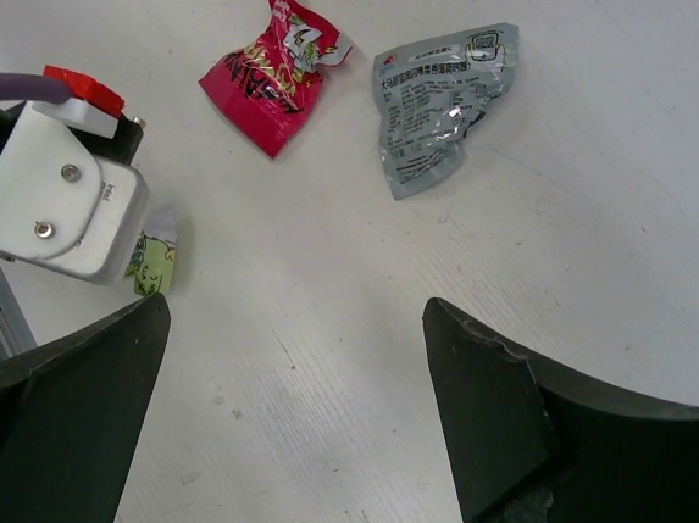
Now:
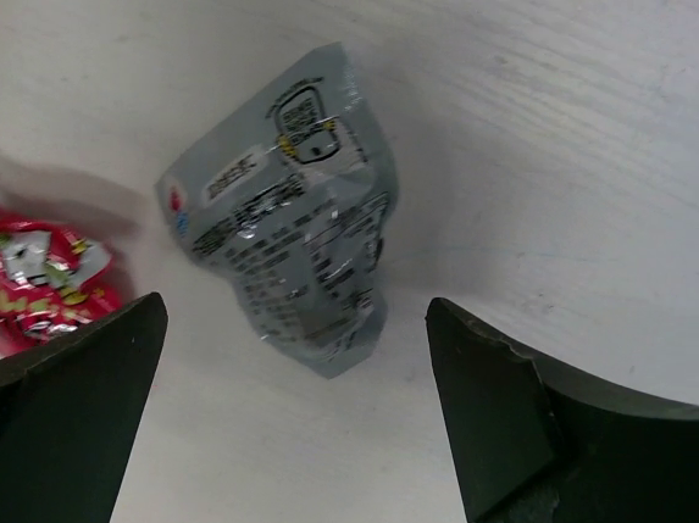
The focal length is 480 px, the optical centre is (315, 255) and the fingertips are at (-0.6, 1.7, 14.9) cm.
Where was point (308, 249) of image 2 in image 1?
[452, 94]
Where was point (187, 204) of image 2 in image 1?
[397, 60]
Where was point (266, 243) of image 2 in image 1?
[433, 83]
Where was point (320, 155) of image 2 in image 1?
[484, 58]
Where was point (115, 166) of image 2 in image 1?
[363, 38]
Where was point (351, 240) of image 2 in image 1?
[476, 97]
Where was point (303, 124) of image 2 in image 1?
[485, 42]
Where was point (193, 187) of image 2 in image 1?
[406, 54]
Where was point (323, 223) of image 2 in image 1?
[467, 86]
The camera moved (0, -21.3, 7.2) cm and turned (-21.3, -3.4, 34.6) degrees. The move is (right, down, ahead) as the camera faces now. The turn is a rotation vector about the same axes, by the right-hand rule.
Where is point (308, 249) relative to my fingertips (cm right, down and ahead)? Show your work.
Match in image 1: (452, 94)
Lens distortion: small
Without the rotation = (452, 94) rotated by (21.3, 3.4, -34.6) degrees = (310, -219)
Parallax in y = -219 - 249 = -468 px
Pixels from centre = -219 - 255 = -474 px
Depth = (focal length * move down - pixels from centre * move ahead) / parallax = (480 * (-21.3) - (-474) * 7.2) / (-468) = (-10224 - (-3412.8)) / (-468) = -6811.2 / (-468) = 14.6 cm
Right of the camera = (x - centre x) * depth / focal length = (308 - 315) * 14.6 / 480 = -0.2 cm
Down from the camera = (y - centre y) * depth / focal length = (249 - 255) * 14.6 / 480 = -0.2 cm
Offset = (right, down, depth) - fingertips = (-0.2, -0.2, 14.6) - (-0.6, 1.7, 14.9) = (0.4, -1.9, -0.3) cm
Between the fingers? maybe
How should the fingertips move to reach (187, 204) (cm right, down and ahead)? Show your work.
Match in image 1: (397, 60)
Lens distortion: small
Without the rotation = (397, 60) rotated by (21.3, 3.4, -34.6) degrees = (227, -217)
Parallax in y = -217 - 204 = -421 px
Pixels from centre = -217 - 255 = -472 px
Depth = (focal length * move down - pixels from centre * move ahead) / parallax = (480 * (-21.3) - (-472) * 7.2) / (-421) = (-10224 - (-3398.4)) / (-421) = -6825.6 / (-421) = 16.2 cm
Right of the camera = (x - centre x) * depth / focal length = (187 - 315) * 16.2 / 480 = -4.3 cm
Down from the camera = (y - centre y) * depth / focal length = (204 - 255) * 16.2 / 480 = -1.7 cm
Offset = (right, down, depth) - fingertips = (-4.3, -1.7, 16.2) - (-0.6, 1.7, 14.9) = (-3.7, -3.4, 1.3) cm
Between the fingers? no
